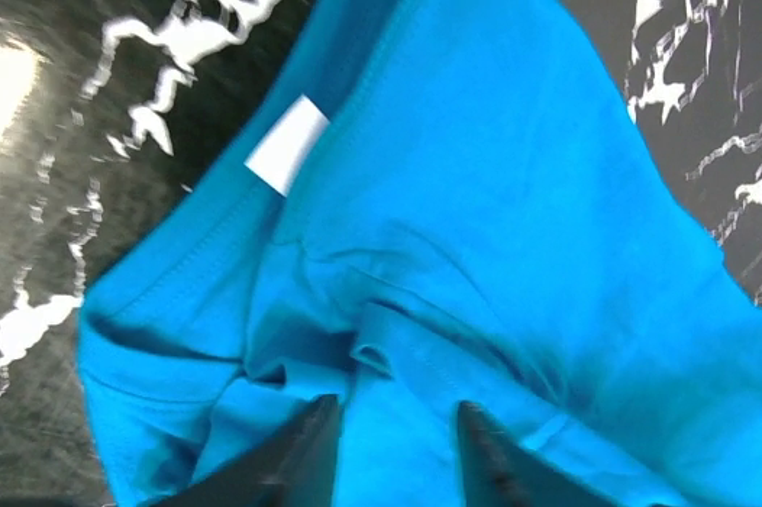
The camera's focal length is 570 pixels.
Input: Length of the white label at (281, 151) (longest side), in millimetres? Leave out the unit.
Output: 26
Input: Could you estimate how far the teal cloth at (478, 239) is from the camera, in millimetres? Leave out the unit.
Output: 207
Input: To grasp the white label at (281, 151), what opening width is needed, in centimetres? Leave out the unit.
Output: 1.2
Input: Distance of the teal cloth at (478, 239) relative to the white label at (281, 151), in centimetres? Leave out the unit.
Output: 7.9
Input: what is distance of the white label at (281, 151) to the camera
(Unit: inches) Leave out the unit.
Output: 6.4
